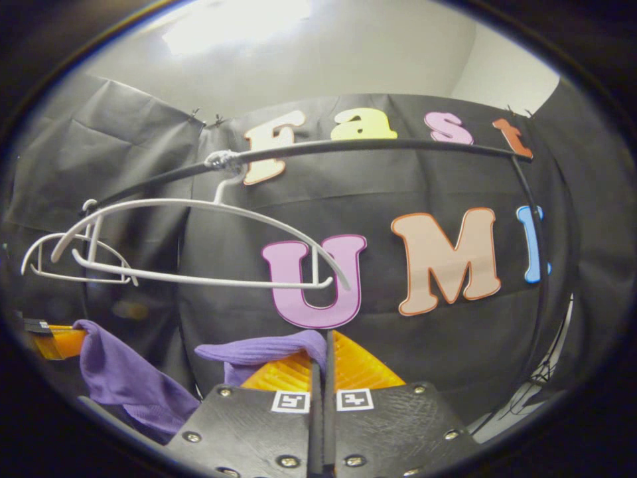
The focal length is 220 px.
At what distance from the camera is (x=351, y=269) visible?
1.777 feet

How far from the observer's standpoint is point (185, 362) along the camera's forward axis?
44.4 cm

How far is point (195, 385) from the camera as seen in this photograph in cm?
42.6

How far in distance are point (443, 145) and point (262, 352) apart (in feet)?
1.097

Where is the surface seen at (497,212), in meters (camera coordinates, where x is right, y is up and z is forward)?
(0.575, 0.103, 0.496)

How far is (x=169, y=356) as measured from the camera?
0.410m

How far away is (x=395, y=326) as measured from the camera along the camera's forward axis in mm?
483

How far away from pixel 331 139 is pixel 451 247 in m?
0.566

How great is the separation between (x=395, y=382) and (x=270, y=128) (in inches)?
36.40

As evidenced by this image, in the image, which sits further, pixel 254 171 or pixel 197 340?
pixel 254 171

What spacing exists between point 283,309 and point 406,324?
0.332 metres

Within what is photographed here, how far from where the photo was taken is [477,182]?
53.7 centimetres

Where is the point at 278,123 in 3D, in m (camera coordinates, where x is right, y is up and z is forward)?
(-0.165, 0.536, 0.742)

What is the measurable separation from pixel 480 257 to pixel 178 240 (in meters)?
0.975

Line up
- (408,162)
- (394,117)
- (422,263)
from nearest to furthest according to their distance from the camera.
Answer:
1. (422,263)
2. (408,162)
3. (394,117)

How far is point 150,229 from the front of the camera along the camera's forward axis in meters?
0.472

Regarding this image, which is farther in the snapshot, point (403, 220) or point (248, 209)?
point (248, 209)

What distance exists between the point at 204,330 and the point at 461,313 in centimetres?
75.2

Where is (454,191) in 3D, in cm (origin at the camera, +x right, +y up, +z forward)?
(41.8, 16.9, 54.6)

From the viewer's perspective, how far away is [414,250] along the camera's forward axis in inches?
20.42

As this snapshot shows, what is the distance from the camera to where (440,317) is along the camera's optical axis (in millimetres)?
464

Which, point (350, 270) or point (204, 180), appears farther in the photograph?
point (204, 180)

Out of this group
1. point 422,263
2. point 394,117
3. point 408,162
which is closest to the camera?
point 422,263
